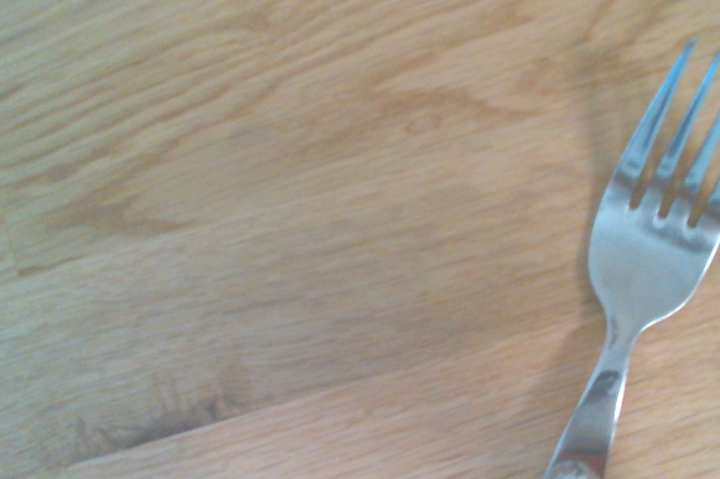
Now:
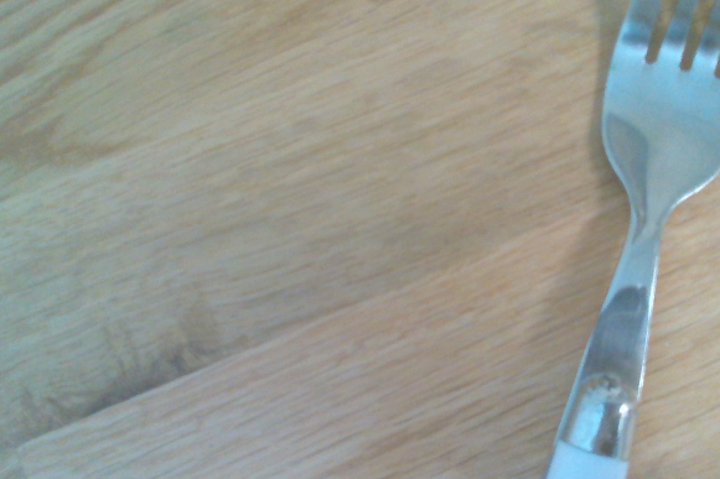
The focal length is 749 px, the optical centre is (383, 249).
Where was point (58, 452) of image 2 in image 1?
[104, 477]
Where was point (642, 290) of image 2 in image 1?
[612, 394]
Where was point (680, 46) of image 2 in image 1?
[659, 199]
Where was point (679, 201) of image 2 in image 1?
[649, 324]
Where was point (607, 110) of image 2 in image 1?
[594, 242]
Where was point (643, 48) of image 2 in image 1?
[628, 197]
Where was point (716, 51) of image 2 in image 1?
[689, 206]
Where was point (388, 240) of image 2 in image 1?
[401, 328]
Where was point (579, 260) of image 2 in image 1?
[558, 363]
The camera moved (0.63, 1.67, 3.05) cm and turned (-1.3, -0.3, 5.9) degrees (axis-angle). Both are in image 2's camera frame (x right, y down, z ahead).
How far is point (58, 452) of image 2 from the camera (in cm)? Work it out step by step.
Same point in image 1: (104, 477)
Lens distortion: small
With the camera's turn undone = (104, 477) rotated by (1.3, 0.3, -5.9) degrees = (134, 485)
Parallax in x = 134 - 58 = 76 px
Pixels from centre = 134 - 383 = -249 px
Depth = (focal length × move right - pixels from centre × move ahead) / parallax = (749 × 0.63 - (-249) × 3.05) / 76 = (471.87 - (-759.45)) / 76 = 1231.32 / 76 = 16.2 cm
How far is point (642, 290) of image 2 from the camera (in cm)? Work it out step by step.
Same point in image 1: (612, 394)
Lens distortion: small
With the camera's turn undone = (612, 394) rotated by (1.3, 0.3, -5.9) degrees = (628, 352)
Parallax in y = 352 - 290 = 62 px
Pixels from centre = 352 - 249 = 103 px
Depth = (focal length × move down - pixels from centre × move ahead) / parallax = (749 × 1.67 - 103 × 3.05) / 62 = (1250.83 - 314.15) / 62 = 936.68 / 62 = 15.1 cm
